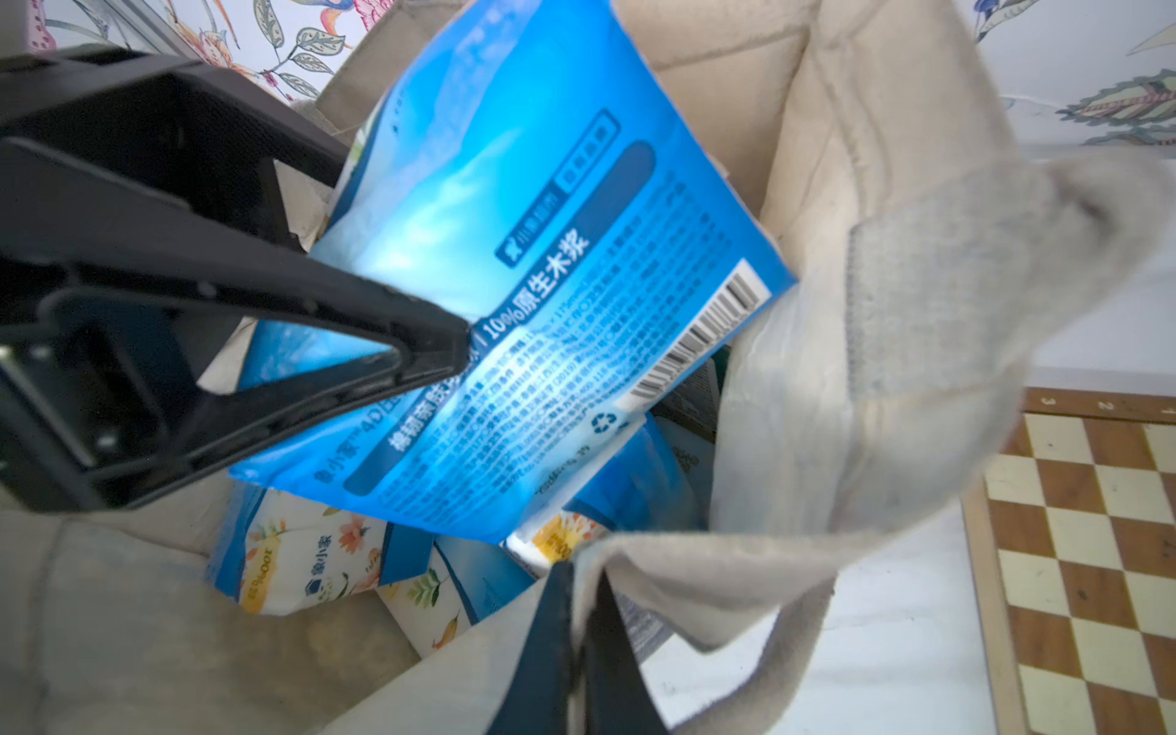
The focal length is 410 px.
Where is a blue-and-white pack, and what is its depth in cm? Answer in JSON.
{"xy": [533, 195], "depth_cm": 8.8}
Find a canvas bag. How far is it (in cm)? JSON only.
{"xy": [949, 248], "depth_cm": 6.8}
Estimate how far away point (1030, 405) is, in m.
0.253
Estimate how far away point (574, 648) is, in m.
0.068
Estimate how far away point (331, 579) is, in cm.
22.7
